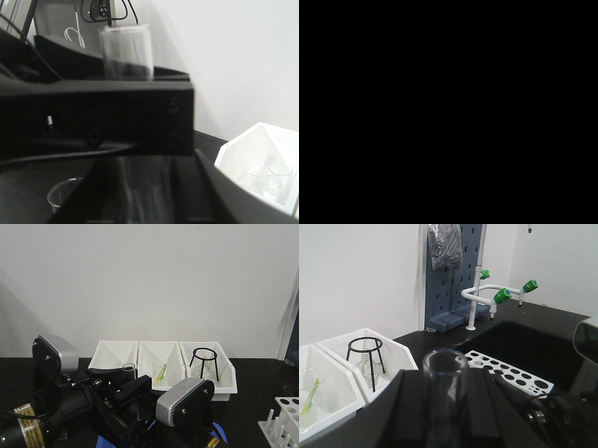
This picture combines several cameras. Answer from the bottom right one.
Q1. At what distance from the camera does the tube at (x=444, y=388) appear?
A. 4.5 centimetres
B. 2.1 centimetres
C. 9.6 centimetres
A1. C. 9.6 centimetres

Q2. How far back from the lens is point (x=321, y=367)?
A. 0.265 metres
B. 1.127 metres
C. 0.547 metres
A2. C. 0.547 metres

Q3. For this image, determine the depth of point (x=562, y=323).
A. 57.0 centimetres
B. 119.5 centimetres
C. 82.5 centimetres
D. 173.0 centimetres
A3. B. 119.5 centimetres

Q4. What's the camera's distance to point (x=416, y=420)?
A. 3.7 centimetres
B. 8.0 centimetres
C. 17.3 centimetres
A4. B. 8.0 centimetres

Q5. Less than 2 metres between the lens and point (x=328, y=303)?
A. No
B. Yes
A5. B. Yes

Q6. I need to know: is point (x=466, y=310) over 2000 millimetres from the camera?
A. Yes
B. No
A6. B. No

